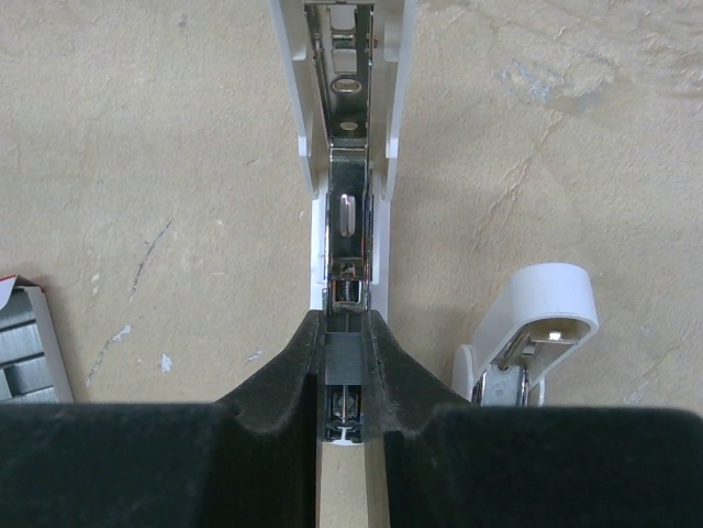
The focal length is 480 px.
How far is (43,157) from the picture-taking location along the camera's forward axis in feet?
0.631

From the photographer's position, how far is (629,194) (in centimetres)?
18.7

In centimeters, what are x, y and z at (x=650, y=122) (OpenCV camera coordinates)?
(11.7, -5.5, 18.7)

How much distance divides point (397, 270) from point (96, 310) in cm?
12.3

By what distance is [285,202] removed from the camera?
0.624ft

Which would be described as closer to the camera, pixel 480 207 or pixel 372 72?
pixel 372 72

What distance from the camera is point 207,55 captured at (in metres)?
0.191

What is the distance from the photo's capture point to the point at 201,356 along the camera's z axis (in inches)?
7.52

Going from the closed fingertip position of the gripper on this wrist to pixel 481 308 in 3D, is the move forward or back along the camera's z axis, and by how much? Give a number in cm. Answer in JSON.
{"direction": "forward", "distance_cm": 3.9}

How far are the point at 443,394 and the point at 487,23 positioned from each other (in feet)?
0.529

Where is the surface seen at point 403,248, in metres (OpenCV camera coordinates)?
(0.021, -0.006, 0.189)

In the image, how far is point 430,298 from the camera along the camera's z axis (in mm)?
189

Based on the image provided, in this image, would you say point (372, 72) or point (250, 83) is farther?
point (250, 83)

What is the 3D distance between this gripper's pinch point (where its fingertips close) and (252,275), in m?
0.057

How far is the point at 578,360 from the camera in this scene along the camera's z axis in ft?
0.615

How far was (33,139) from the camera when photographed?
0.192m

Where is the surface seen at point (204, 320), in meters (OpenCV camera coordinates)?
(-0.059, 0.023, 0.191)

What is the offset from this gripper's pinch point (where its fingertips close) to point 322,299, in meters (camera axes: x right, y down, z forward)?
(-0.008, -0.006, 0.012)

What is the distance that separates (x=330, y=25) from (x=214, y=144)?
0.351ft

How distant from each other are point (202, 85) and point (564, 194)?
15.0 cm

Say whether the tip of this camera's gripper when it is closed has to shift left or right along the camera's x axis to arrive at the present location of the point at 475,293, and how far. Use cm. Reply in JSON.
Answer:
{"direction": "right", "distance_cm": 5.1}

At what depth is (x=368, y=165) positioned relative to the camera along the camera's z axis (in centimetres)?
14.1

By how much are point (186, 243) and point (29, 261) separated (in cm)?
6.6

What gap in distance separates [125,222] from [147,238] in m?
0.011

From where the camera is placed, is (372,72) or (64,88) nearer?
(372,72)
